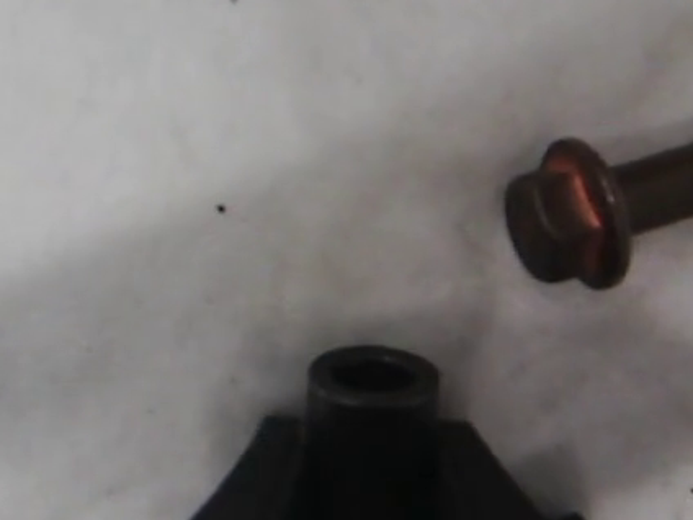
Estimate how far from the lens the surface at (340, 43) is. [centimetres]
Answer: It's 10.5 centimetres away.
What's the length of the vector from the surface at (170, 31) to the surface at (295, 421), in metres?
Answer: My estimate is 0.055 metres.
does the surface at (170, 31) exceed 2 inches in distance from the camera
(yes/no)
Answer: yes
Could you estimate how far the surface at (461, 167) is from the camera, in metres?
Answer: I'd estimate 0.112 metres.
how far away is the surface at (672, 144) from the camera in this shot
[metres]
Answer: Looks like 0.116 metres.
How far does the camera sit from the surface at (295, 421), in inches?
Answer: Roughly 4.5 inches.
